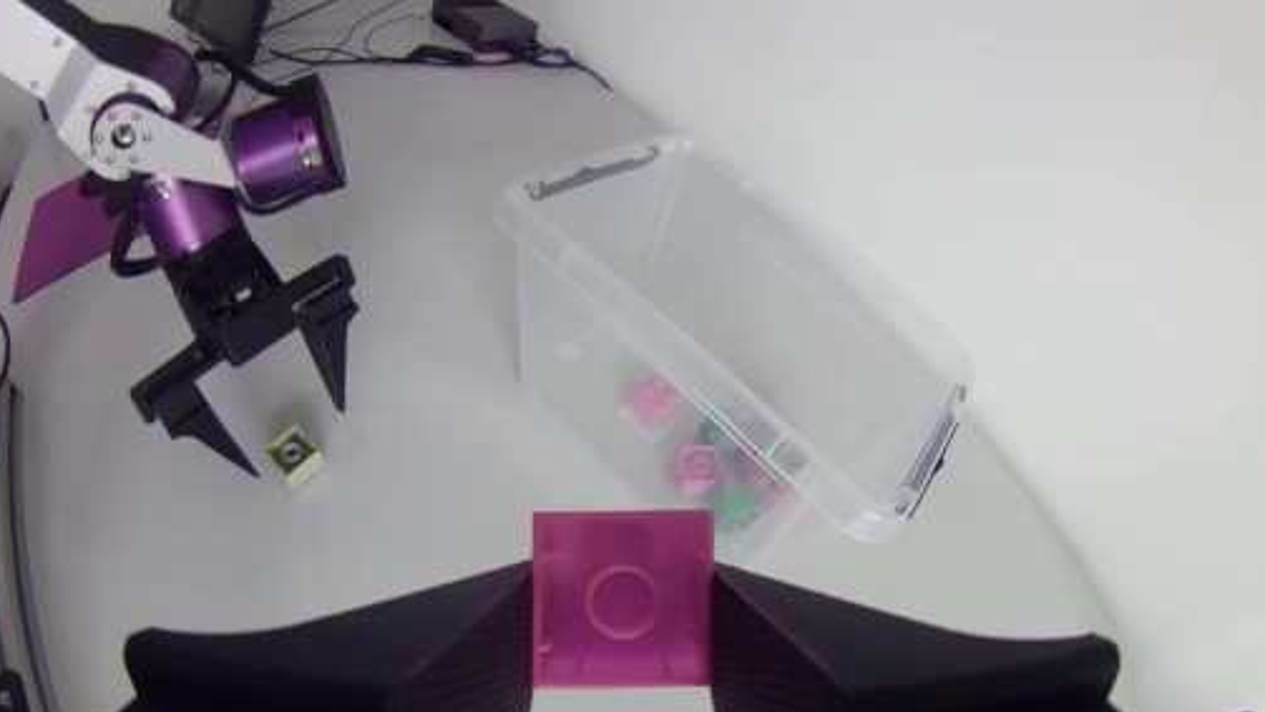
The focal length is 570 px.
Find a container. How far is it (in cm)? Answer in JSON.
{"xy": [823, 428], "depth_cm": 43.3}
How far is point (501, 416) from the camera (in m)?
0.430
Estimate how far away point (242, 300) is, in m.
0.266
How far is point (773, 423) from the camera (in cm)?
25.6
